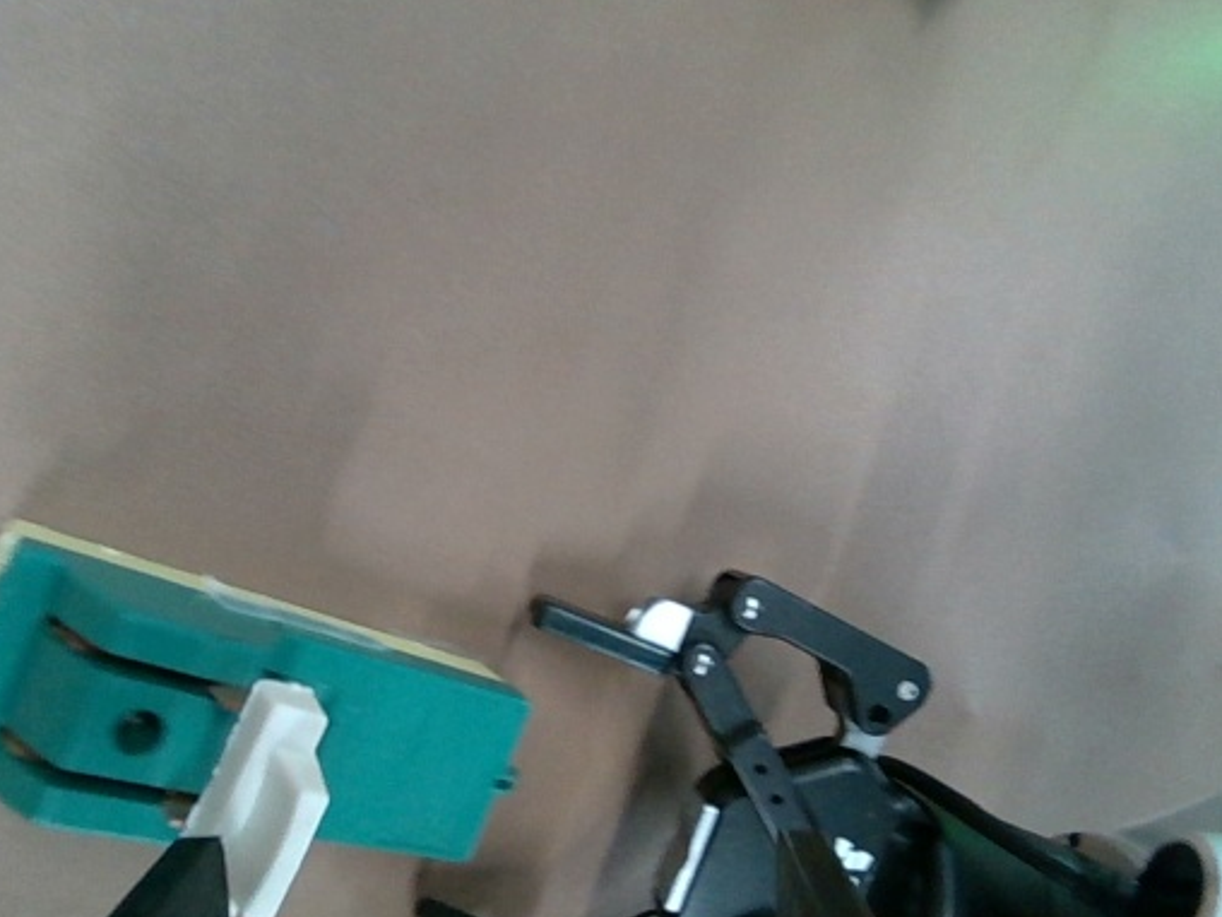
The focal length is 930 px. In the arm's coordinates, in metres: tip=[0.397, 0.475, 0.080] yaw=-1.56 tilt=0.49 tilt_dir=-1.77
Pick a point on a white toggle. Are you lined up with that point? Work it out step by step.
White toggle: at (273, 797)
Where the gripper would land: (405, 731)
Offset right in the image ≈ -0.036 m
Offset up in the image ≈ 0.014 m (measured parallel to the ground, though from here the point appears below the landing spot)
Image right, in the arm's axes = (cos(yaw), sin(yaw)) = (cos(-1.56), sin(-1.56)) = (0.011, -1.000)
Image up, in the arm's axes = (-sin(yaw), cos(yaw)) = (1.000, 0.011)
Move = offset right × image right + offset up × image up = -0.036 × (0.011, -1.000) + 0.014 × (1.000, 0.011) = (0.014, 0.036) m
Goal = tip + move = (0.397, 0.475) + (0.014, 0.036) = (0.411, 0.511) m
Distance to move = √(0.014² + 0.036²) = 0.039 m
Lined up (within 0.02 m)? 0.039 ≥ 0.02, so no
